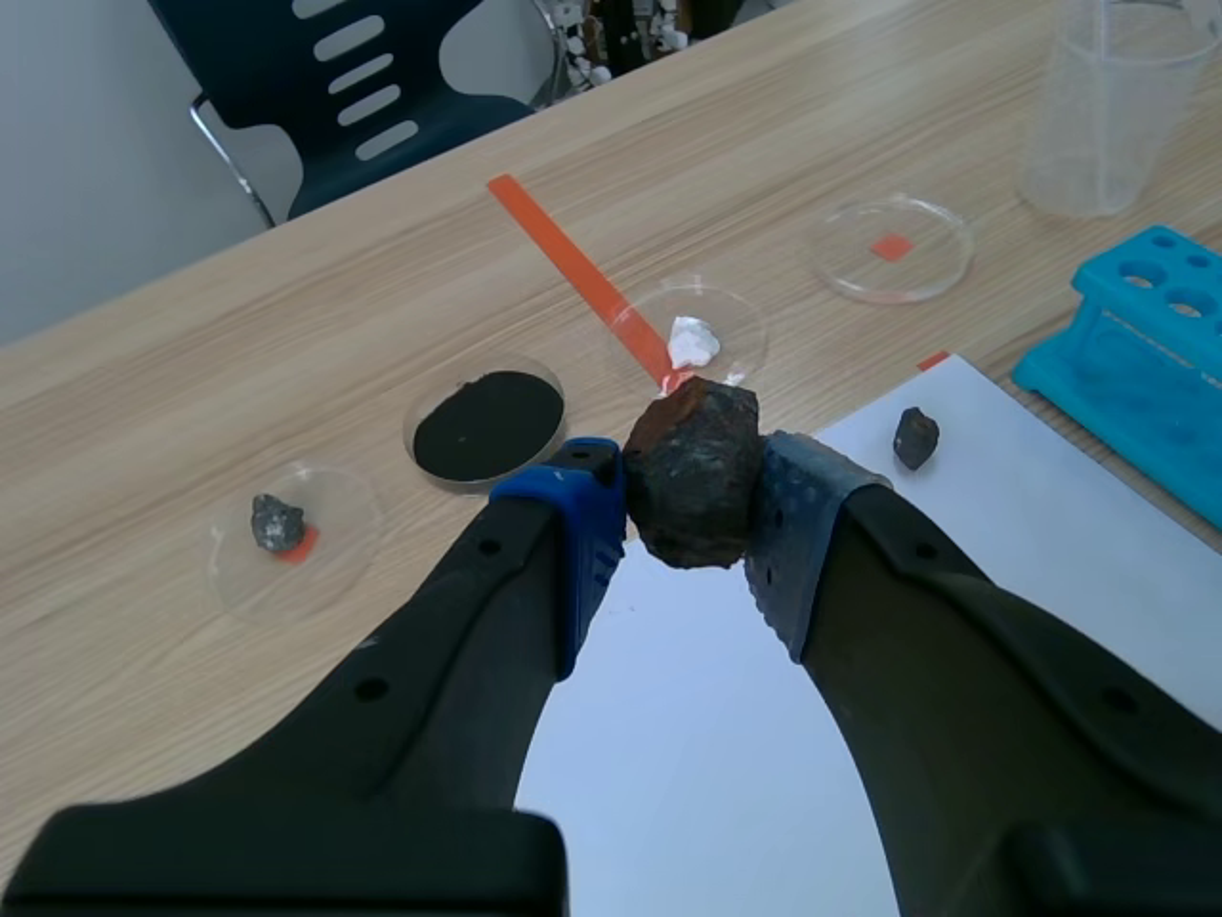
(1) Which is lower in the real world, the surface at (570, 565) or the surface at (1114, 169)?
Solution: the surface at (1114, 169)
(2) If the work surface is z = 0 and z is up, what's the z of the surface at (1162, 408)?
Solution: 2.1 cm
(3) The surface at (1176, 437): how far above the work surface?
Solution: 1.9 cm
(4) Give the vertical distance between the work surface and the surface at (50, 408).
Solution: 0.0 cm
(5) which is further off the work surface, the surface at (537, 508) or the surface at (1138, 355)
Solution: the surface at (537, 508)
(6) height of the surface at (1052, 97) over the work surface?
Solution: 5.9 cm
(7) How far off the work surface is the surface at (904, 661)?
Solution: 20.6 cm
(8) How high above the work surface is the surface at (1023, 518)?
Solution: 0.0 cm
